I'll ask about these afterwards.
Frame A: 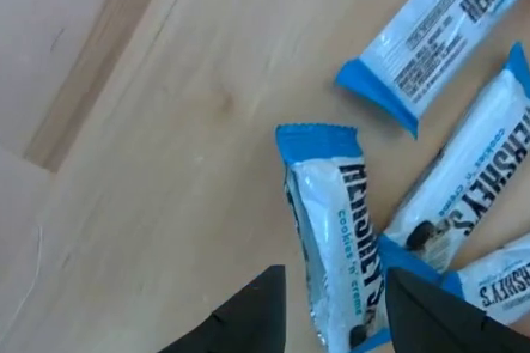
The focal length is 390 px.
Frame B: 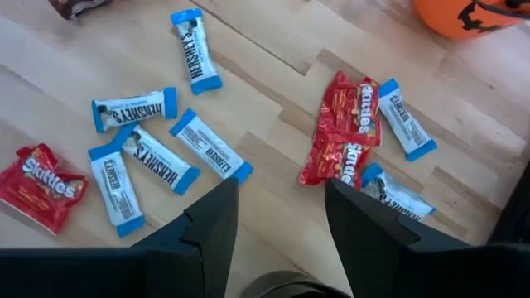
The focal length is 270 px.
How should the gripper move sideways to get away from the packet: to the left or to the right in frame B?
Right

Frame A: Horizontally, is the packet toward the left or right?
Right

